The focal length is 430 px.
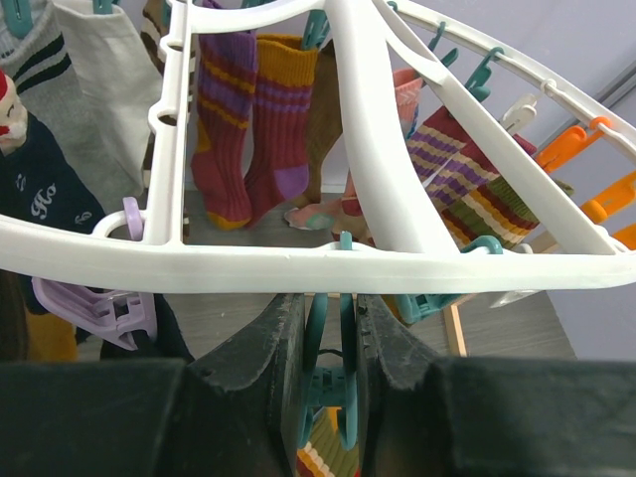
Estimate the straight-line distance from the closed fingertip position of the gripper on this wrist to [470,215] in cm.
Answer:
28.2

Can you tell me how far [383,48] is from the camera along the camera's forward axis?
0.18m

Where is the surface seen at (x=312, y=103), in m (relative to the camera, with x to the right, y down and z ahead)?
(-0.005, -0.143, 0.456)

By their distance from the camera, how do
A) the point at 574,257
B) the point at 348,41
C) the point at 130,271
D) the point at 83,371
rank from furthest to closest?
the point at 348,41 → the point at 574,257 → the point at 130,271 → the point at 83,371

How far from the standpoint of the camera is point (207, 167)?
535 millimetres

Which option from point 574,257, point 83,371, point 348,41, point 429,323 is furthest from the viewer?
point 429,323

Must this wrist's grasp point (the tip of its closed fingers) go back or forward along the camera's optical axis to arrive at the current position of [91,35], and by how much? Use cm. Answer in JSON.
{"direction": "forward", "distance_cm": 19.3}

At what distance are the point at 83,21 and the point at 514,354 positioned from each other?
2.476ft

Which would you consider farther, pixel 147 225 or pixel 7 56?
pixel 7 56

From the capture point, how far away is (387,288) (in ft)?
0.41

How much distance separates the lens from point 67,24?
330 millimetres

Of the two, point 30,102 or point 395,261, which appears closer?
point 395,261

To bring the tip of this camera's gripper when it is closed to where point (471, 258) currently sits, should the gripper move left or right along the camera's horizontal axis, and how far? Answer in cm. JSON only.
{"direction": "right", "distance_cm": 4.4}

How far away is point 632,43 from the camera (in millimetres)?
643

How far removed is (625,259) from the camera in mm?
155

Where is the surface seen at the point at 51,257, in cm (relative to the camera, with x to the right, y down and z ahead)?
(-6.3, 0.5, 10.4)

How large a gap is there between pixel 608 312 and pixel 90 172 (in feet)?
2.70

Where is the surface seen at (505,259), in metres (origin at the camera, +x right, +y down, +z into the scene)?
(0.059, 0.007, 0.133)

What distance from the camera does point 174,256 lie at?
0.11m

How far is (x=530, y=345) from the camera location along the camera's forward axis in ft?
2.48

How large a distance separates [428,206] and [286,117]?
344 millimetres

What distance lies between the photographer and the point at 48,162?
35.5 cm

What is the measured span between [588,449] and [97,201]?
473mm

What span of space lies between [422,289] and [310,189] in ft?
1.53

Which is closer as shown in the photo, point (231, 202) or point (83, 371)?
point (83, 371)

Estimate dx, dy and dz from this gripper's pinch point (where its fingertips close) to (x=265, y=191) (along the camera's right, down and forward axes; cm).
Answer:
(-6.9, -7.9, 40.7)

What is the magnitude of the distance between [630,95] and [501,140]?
26.43 inches
